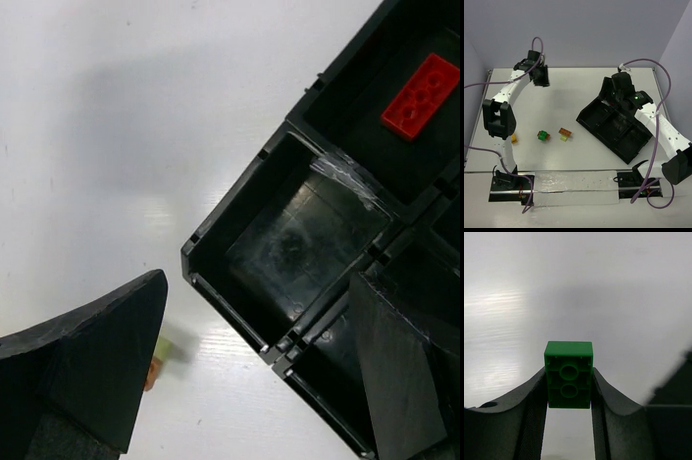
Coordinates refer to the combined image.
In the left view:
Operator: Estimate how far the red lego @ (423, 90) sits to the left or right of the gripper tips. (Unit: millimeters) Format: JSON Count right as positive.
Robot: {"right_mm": 128}
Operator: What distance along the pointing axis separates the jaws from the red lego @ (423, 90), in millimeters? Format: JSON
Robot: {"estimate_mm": 206}
